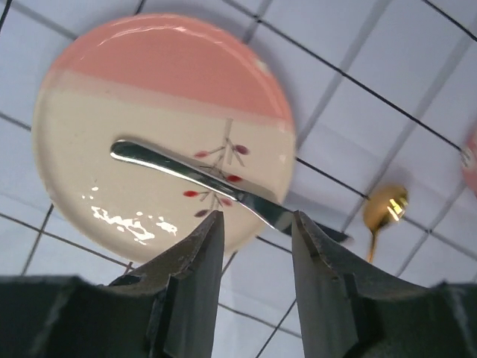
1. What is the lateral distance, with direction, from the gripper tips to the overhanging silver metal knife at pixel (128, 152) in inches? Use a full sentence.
The side-to-side move that centers the gripper on the overhanging silver metal knife at pixel (128, 152) is 4 inches to the left.
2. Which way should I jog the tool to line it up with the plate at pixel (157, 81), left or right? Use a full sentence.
Horizontally, the plate at pixel (157, 81) is offset from the gripper to the left.
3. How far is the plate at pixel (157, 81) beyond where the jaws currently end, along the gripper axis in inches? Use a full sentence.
Projected onto the approach axis, the distance from the fingertips to the plate at pixel (157, 81) comes to 5 inches.
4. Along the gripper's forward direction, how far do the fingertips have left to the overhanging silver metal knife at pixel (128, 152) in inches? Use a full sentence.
Looking down the gripper's axis, the fingertips are behind the overhanging silver metal knife at pixel (128, 152) by 4 inches.
